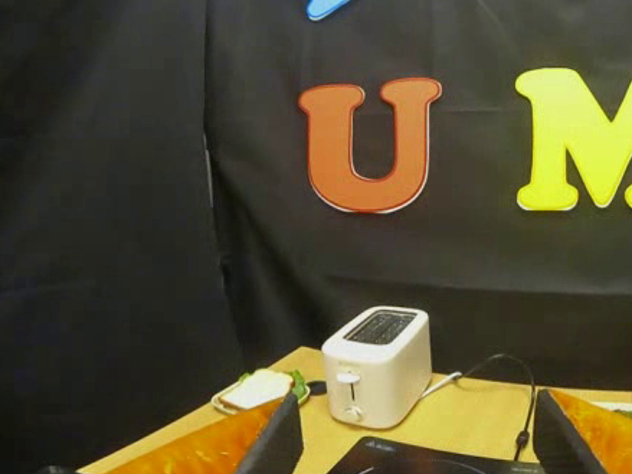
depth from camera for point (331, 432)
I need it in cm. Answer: 64.1 cm.
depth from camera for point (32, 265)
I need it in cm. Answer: 76.4 cm.
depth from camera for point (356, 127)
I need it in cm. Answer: 86.4 cm.
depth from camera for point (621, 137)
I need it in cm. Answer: 61.3 cm.
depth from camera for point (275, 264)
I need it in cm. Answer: 100.4 cm.
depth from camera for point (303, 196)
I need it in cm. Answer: 94.6 cm.
